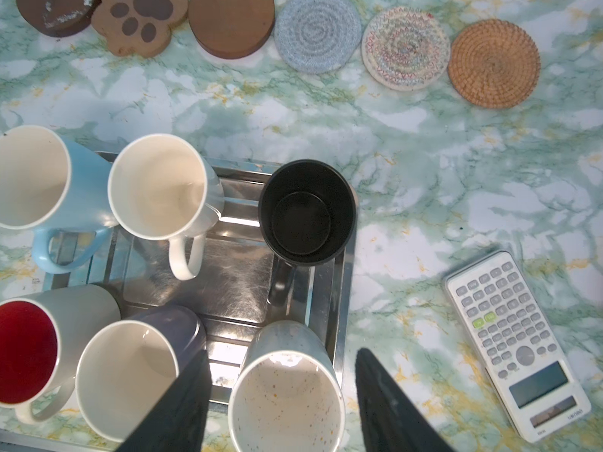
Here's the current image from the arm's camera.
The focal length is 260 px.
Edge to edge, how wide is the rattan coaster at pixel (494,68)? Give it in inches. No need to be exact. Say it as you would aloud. four inches
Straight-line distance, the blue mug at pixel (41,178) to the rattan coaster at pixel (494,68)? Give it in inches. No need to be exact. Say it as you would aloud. twenty-one inches
